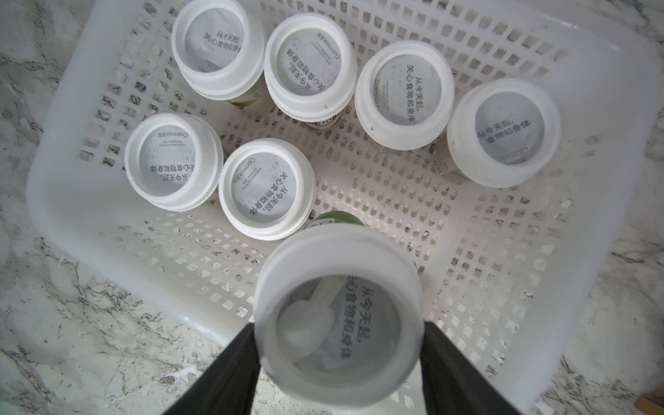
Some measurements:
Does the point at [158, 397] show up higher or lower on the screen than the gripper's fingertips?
In the photo, the point at [158, 397] appears lower than the gripper's fingertips.
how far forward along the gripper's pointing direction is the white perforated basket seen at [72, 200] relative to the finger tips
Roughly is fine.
8 centimeters ahead.
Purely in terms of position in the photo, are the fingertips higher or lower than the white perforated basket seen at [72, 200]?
The fingertips are lower in the photo.
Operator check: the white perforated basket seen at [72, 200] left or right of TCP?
Left, as far as I can tell.
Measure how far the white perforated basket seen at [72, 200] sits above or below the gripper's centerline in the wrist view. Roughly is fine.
2 centimeters up relative to the gripper axis.
